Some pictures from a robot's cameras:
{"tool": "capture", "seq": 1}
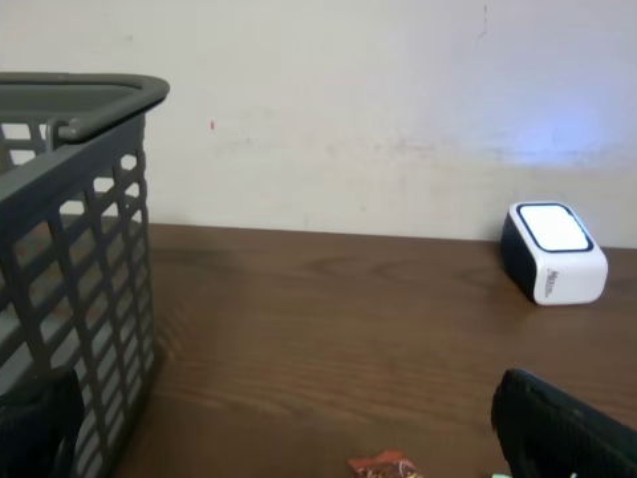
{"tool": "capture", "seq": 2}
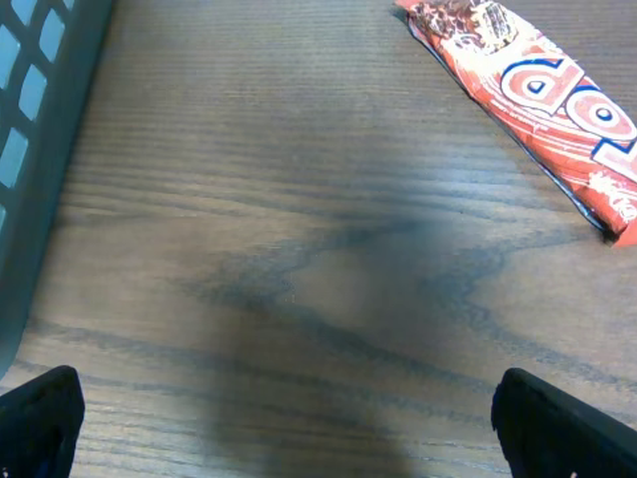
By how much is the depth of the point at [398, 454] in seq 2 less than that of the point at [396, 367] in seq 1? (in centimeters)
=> 27.1 cm
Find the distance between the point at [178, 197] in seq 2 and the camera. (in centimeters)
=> about 23.4 cm
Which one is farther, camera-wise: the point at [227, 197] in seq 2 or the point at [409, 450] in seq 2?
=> the point at [227, 197] in seq 2
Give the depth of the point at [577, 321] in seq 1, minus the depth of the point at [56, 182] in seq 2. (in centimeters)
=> 29.0 cm
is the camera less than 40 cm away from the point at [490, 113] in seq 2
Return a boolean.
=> true
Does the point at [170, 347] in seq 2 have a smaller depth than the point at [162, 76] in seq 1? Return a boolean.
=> true
